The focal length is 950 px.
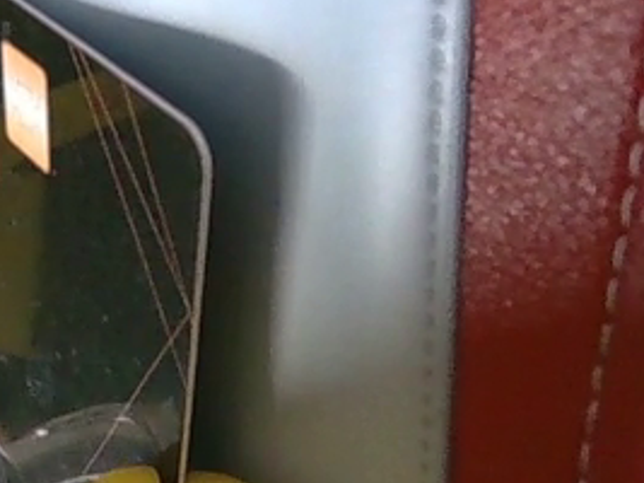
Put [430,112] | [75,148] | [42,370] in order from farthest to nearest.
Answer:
[42,370]
[75,148]
[430,112]

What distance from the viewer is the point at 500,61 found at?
0.210 feet

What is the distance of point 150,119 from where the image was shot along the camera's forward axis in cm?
8.0

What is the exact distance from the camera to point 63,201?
0.314ft

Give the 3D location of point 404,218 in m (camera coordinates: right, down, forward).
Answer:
(0.006, -0.002, 0.073)

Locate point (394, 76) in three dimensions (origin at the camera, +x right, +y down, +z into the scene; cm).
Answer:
(0.5, -1.2, 6.9)

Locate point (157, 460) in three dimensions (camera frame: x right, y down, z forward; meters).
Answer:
(-0.017, 0.022, 0.097)

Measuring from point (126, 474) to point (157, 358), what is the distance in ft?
0.036

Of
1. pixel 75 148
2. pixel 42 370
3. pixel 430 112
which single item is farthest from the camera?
pixel 42 370

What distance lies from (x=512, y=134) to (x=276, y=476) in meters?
0.043

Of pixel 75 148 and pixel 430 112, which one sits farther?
pixel 75 148

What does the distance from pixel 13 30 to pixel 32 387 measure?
0.046 m

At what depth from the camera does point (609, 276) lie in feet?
0.214

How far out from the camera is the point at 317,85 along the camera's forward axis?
7.4 centimetres

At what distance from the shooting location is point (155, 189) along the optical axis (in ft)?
0.275

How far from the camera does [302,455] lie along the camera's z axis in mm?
89

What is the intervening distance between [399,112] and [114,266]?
37mm

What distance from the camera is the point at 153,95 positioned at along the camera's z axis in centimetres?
8.0

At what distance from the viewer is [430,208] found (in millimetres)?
71

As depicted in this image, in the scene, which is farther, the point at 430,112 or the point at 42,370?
the point at 42,370

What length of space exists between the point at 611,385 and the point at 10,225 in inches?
2.65

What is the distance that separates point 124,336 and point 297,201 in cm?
2.7

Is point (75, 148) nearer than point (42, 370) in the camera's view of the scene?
Yes
